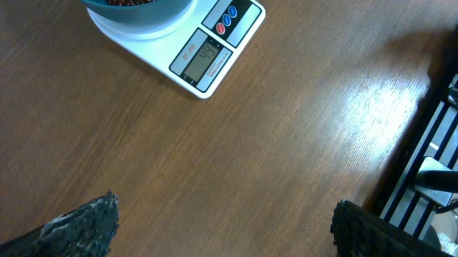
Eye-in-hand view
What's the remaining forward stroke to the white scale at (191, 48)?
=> 24.1 cm
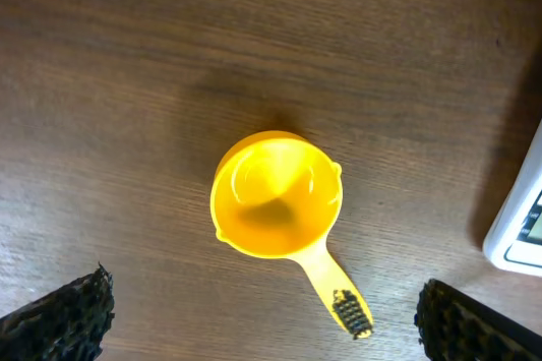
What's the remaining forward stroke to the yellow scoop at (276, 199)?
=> 9.5 cm
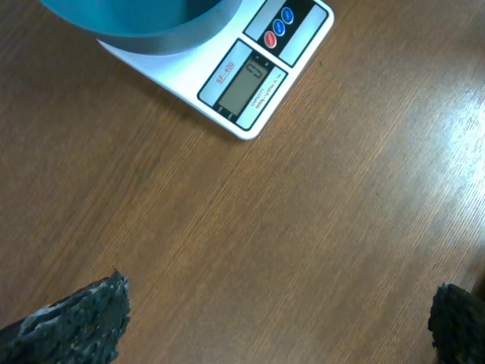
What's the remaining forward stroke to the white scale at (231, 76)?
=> 23.6 cm
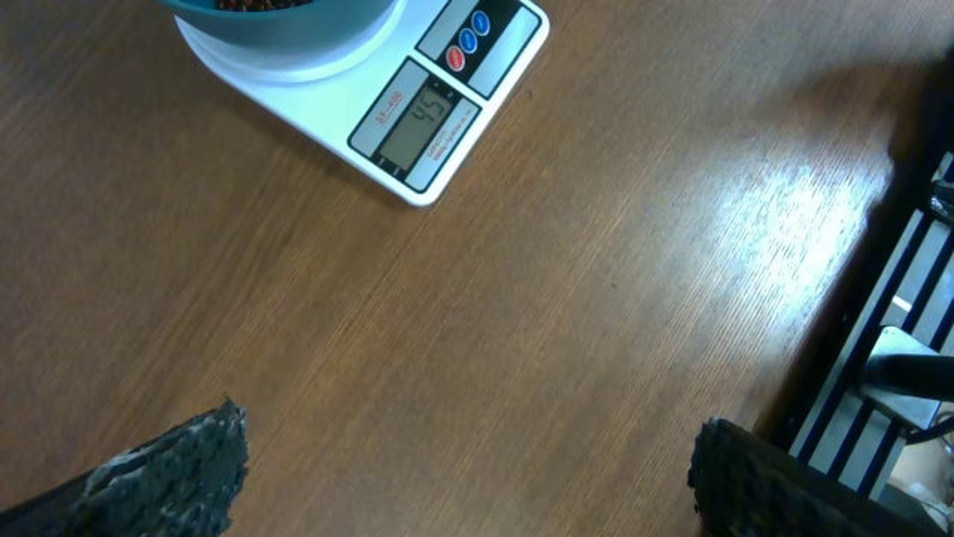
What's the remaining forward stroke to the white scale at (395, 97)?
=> 24.0 cm
